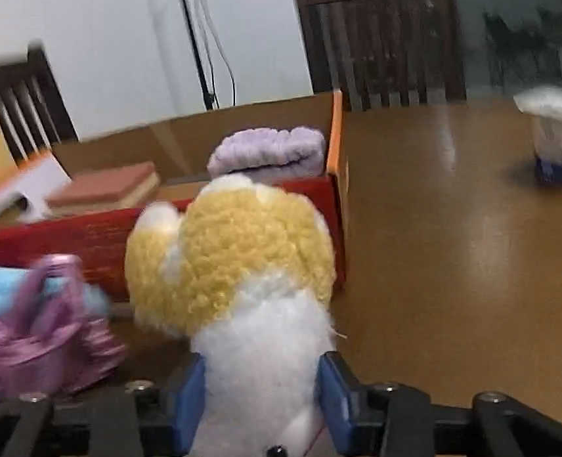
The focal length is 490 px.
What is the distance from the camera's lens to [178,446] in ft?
0.295

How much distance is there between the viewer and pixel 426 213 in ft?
1.123

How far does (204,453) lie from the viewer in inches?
4.73

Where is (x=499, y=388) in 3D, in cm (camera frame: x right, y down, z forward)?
(9.5, 6.8, 18.8)

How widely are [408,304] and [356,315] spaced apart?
0.096ft

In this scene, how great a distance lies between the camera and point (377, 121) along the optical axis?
577mm

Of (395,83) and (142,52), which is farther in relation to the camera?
(142,52)

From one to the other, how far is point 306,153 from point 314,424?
31.5 cm

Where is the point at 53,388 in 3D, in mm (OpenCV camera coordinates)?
(-111, 77, 210)

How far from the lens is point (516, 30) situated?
1772 millimetres

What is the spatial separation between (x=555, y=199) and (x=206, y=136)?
1.068 ft

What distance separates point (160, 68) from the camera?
75.62 inches

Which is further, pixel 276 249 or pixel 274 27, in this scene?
pixel 274 27

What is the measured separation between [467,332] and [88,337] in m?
0.185

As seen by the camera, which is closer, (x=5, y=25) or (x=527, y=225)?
(x=527, y=225)

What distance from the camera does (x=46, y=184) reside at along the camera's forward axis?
1.563 feet

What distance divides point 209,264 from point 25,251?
0.669 ft

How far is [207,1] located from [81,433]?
1967 millimetres

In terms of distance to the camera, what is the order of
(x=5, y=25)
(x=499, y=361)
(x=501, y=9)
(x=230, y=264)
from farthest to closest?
1. (x=501, y=9)
2. (x=5, y=25)
3. (x=499, y=361)
4. (x=230, y=264)

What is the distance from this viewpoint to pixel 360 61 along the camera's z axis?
1255 millimetres

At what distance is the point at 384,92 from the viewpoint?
130.5 centimetres

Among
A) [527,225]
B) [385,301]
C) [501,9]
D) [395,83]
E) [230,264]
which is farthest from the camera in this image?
[501,9]

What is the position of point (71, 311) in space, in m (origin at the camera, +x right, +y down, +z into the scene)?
(-0.095, 0.037, 0.206)
